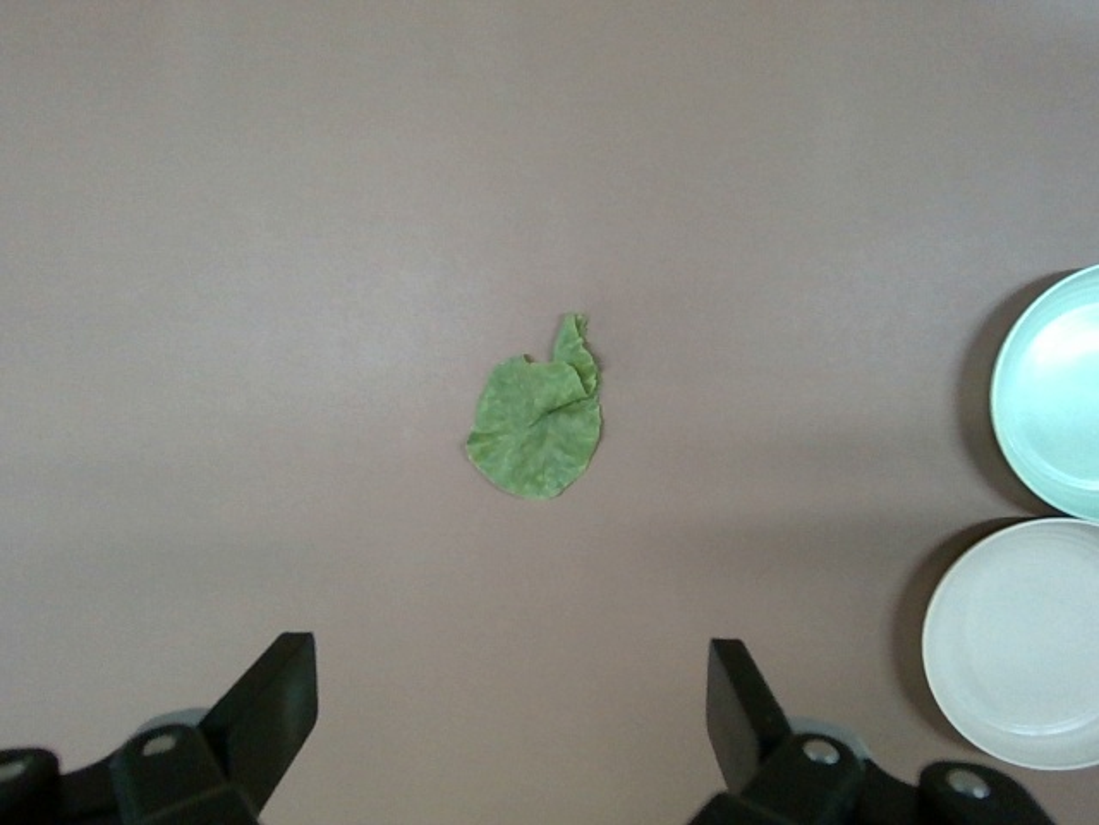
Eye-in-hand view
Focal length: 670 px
<question>If I add a logo on one half, which half keeps it off the mint-green plate located at (x=1056, y=396), left or right?</question>
<answer>left</answer>
<question>Is a rightward sweep from the image centre the one that risks meeting the beige plate located at (x=1024, y=647)?</question>
<answer>yes</answer>
